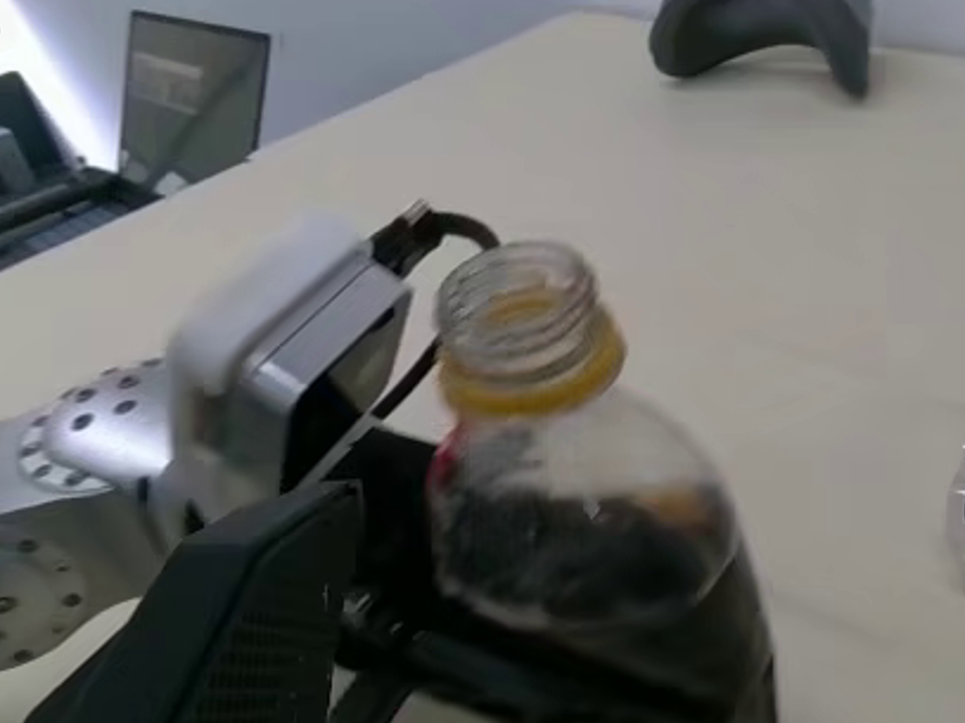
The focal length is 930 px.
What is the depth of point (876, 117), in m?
0.60
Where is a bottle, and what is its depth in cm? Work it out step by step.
Position in the image: (586, 529)
Opposite edges: (456, 597), (721, 487)
Apparent size = √((721 - 456)² + (597 - 487)²) = 287 px
Real size ≈ 5.2 cm
Distance from the camera = focal length · real size / apparent size = 930 · 5.2 / 287 = 16.9 cm
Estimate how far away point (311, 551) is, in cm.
8.6
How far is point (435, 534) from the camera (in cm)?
16.9
